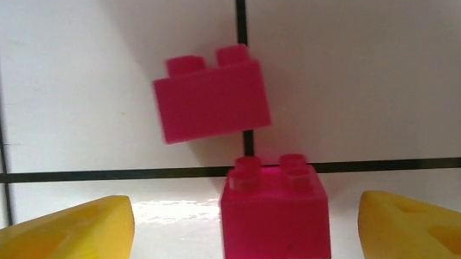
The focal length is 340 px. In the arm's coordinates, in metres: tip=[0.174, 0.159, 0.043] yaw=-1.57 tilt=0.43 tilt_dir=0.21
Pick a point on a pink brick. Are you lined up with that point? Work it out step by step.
Pink brick: at (275, 215)
Where the gripper would land: (244, 209)
Gap right in the image ≈ 0.009 m
Gap up in the image ≈ -0.001 m
Image right, in the arm's axes = (cos(yaw), sin(yaw)) = (cos(-1.57), sin(-1.57)) = (0.001, -1.000)
Image up, in the arm's axes = (-sin(yaw), cos(yaw)) = (1.000, 0.001)
Move = gap right × image right + gap up × image up = 0.009 × (0.001, -1.000) + (-0.001) × (1.000, 0.001) = (-0.001, -0.009) m
Goal = tip + move = (0.174, 0.159) + (-0.001, -0.009) = (0.173, 0.150) m
Length of the move = √((-0.001)² + (-0.009)²) = 0.009 m
Lined up (within 0.02 m)? 0.009 < 0.02, so yes
